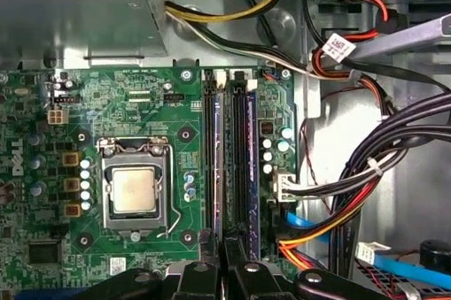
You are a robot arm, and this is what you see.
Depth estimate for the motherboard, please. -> 252 millimeters.
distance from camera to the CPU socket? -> 250 millimeters.
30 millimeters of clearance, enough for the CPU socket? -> No.
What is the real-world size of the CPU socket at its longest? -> 66 millimeters.
